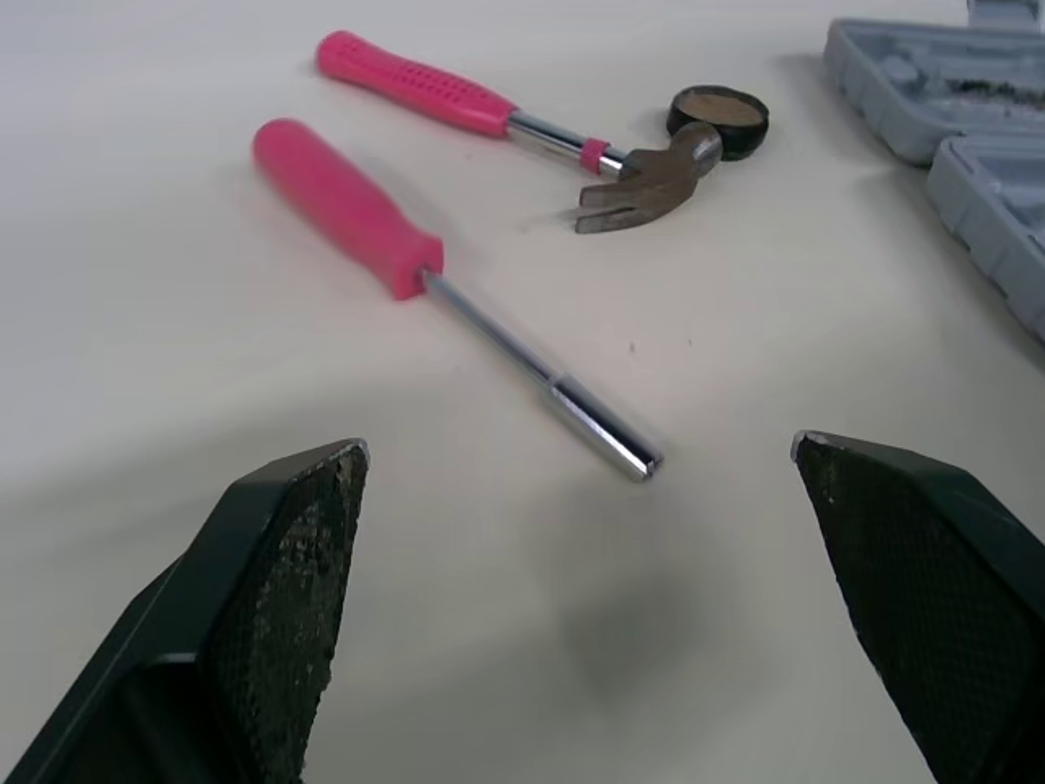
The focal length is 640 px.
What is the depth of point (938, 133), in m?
0.24
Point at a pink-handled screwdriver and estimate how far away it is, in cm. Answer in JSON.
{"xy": [351, 208], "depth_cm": 17.5}
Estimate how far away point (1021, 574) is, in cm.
6.0
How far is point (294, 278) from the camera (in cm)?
17.0
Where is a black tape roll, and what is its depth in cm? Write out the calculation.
Pixel: (719, 113)
Opposite edges: (675, 97), (761, 140)
Span in the image = √((761 − 675)² + (140 − 97)²) = 96 px
Real span ≈ 3.8 cm
Distance from the camera = focal length × real span / span in the image = 640 × 3.8 / 96 = 25.3 cm
